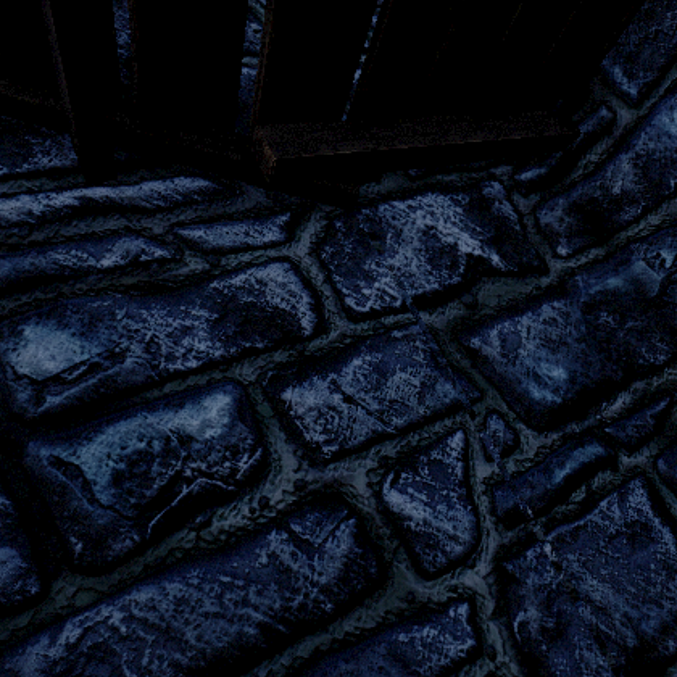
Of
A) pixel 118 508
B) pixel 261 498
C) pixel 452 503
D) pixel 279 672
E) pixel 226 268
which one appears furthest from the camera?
pixel 226 268

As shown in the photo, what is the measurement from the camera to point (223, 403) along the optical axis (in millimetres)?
1648

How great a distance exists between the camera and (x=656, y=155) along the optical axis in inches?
84.8

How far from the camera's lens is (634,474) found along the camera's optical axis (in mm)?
1886

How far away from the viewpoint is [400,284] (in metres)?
2.06

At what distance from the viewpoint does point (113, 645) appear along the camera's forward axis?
4.24 feet

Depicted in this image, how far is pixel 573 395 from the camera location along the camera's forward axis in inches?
78.9

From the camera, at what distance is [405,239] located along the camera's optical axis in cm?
219

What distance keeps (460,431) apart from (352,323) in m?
0.56

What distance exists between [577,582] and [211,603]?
3.80 feet

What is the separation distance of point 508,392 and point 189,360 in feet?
3.79

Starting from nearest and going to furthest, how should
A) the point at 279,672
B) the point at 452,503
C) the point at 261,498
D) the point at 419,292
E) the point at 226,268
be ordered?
the point at 279,672 < the point at 261,498 < the point at 452,503 < the point at 226,268 < the point at 419,292

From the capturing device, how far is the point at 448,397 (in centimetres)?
186

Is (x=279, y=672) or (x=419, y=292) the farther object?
(x=419, y=292)

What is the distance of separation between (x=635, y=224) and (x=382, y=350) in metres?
1.40

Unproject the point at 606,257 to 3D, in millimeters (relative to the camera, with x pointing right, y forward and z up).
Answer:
(1294, 2338, 392)

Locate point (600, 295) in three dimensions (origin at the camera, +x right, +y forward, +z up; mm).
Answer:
(1228, 2274, 200)

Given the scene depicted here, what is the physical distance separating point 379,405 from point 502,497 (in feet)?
1.74

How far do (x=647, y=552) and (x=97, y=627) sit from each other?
1750 mm

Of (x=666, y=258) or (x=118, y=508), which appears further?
(x=666, y=258)

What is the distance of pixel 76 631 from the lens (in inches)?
50.9

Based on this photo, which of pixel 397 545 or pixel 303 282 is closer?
pixel 397 545

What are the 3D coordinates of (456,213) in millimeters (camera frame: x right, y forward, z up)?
(560, 2358, 580)
